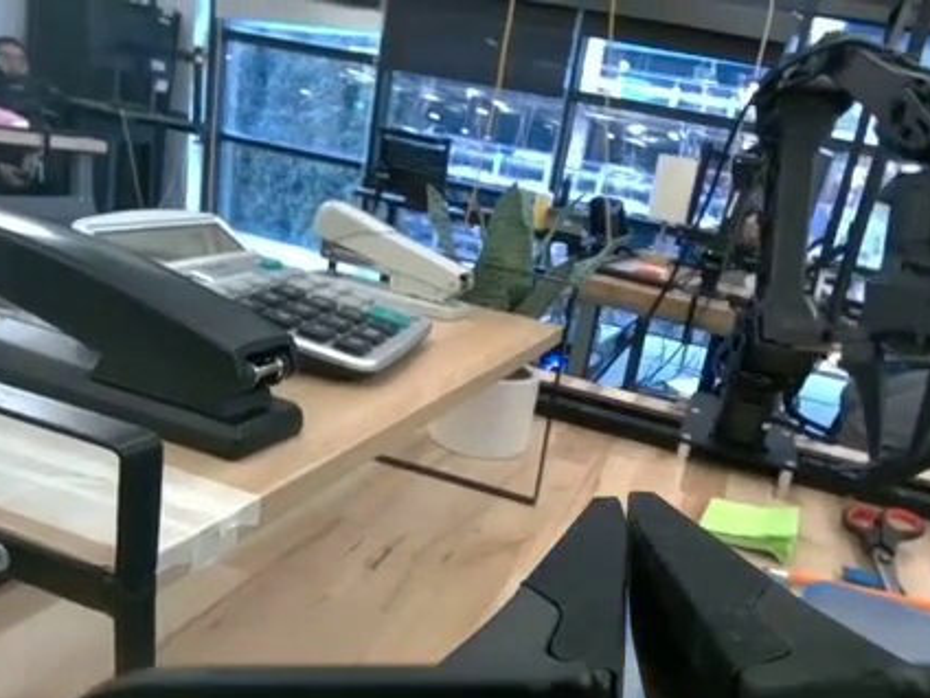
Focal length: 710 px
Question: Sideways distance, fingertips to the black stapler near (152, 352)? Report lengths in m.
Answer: Left by 0.138 meters.

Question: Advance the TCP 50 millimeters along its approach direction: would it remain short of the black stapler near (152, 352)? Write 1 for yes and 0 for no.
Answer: 1

